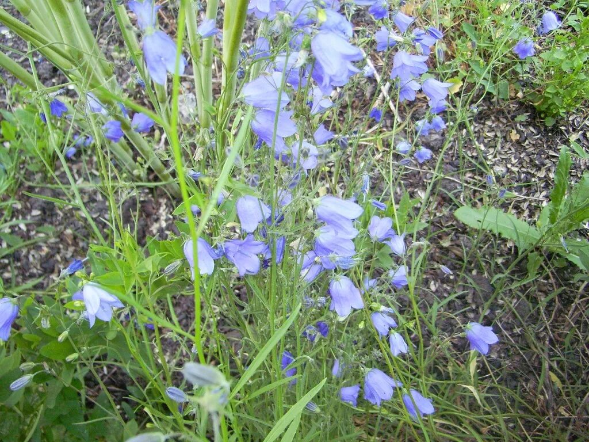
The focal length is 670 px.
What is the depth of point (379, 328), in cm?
39.0
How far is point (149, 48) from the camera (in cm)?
27.2
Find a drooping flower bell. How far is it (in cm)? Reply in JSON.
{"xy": [97, 302], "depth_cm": 34.6}
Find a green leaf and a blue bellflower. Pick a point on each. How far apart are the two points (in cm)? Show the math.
Green leaf: at (266, 350), depth ≈ 28.0 cm
Blue bellflower: at (333, 59), depth ≈ 28.7 cm
Gap in the image plane ≈ 12.6 cm
Depth gap = 28.7 - 28.0 = 0.7 cm
Total distance = sqrt(gap in the image plane^2 + depth gap^2) = sqrt(12.6^2 + 0.7^2) = 12.6 cm
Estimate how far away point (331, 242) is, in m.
0.333
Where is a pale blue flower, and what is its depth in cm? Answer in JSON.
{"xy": [161, 56], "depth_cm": 27.5}
